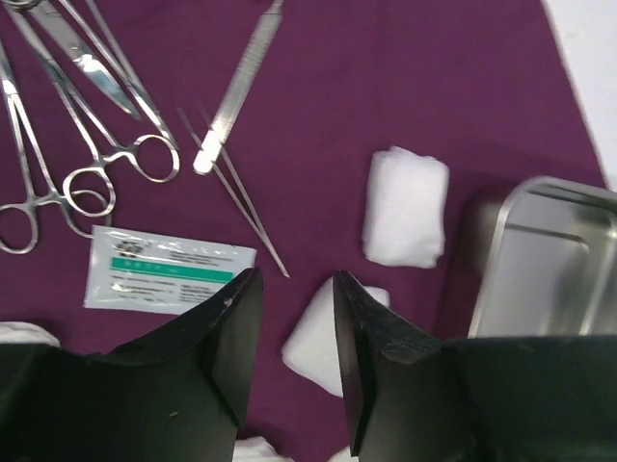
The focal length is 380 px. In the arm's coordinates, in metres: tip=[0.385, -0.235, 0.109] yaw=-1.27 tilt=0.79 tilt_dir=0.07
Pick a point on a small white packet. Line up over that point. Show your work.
Small white packet: at (142, 271)
Spot straight below the gripper: (269, 243)
Offset right in the image ~ -0.077 m
Offset up in the image ~ -0.014 m
Image right, in the arm's axes = (cos(yaw), sin(yaw)) = (cos(-1.27), sin(-1.27)) = (0.296, -0.955)
Image up, in the arm's axes = (-sin(yaw), cos(yaw)) = (0.955, 0.296)
Move = offset right * image right + offset up * image up = -0.077 * (0.296, -0.955) + (-0.014) * (0.955, 0.296) = (-0.036, 0.069) m
Target = tip + move = (0.385, -0.235) + (-0.036, 0.069) = (0.349, -0.166) m
Distance to move = sqrt((-0.036)**2 + 0.069**2) = 0.078 m
Lined up to begin with (within 0.02 m)? 0.078 >= 0.02, so no
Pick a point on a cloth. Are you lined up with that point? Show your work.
Cloth: at (408, 182)
Spot straight below the gripper: (269, 243)
Offset right in the image ~ 0.085 m
Offset up in the image ~ 0.038 m
Image right, in the arm's axes = (cos(yaw), sin(yaw)) = (cos(-1.27), sin(-1.27)) = (0.296, -0.955)
Image up, in the arm's axes = (-sin(yaw), cos(yaw)) = (0.955, 0.296)
Move = offset right * image right + offset up * image up = 0.085 * (0.296, -0.955) + 0.038 * (0.955, 0.296) = (0.061, -0.070) m
Target = tip + move = (0.385, -0.235) + (0.061, -0.070) = (0.446, -0.305) m
Distance to move = sqrt(0.061**2 + (-0.070)**2) = 0.093 m
Lined up (within 0.02 m)? 0.093 >= 0.02, so no
